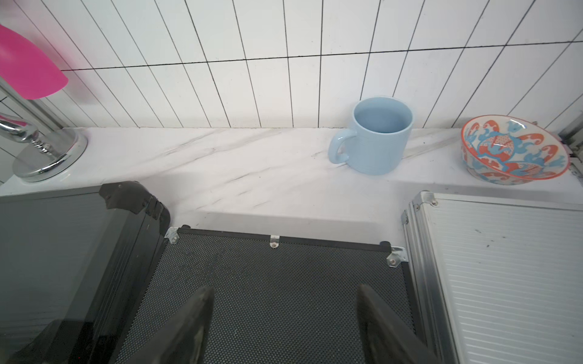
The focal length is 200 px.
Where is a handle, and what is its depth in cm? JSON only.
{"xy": [337, 158], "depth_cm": 35.8}
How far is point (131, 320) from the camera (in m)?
0.22
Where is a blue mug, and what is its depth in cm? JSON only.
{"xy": [375, 137], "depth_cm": 30.5}
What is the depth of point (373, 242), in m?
0.30
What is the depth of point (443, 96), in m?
0.37
